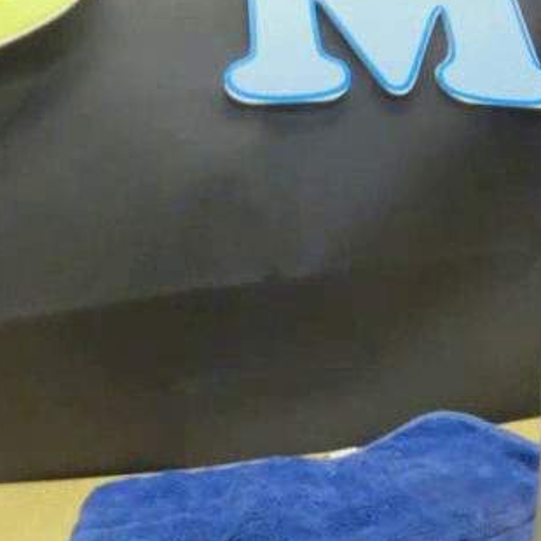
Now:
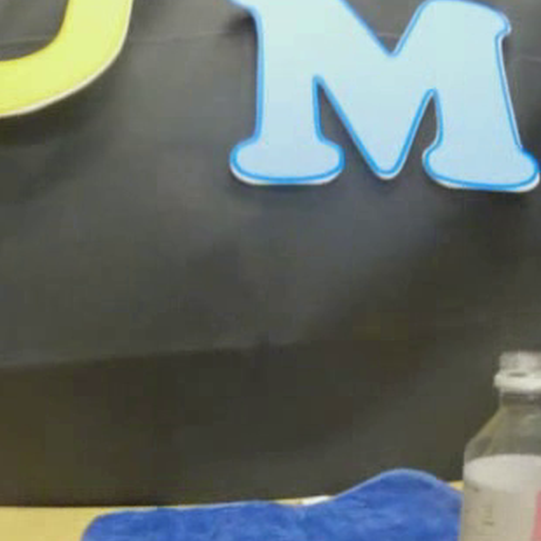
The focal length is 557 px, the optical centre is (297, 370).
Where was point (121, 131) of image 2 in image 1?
[101, 63]
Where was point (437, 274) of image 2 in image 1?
[460, 199]
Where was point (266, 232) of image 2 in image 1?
[269, 156]
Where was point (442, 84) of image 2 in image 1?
[449, 1]
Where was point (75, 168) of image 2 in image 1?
[53, 104]
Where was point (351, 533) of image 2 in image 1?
[392, 487]
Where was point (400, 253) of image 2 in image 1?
[417, 175]
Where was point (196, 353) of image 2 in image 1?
[198, 295]
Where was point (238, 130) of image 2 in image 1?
[231, 50]
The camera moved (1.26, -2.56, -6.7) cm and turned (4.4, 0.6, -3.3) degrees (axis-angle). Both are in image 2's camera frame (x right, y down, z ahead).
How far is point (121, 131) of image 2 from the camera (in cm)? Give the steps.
In image 1: (101, 63)
Lens distortion: too large to triangulate
Depth ≈ 55.2 cm
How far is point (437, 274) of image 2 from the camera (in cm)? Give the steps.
In image 1: (460, 199)
Lens distortion: too large to triangulate
Depth ≈ 63.4 cm
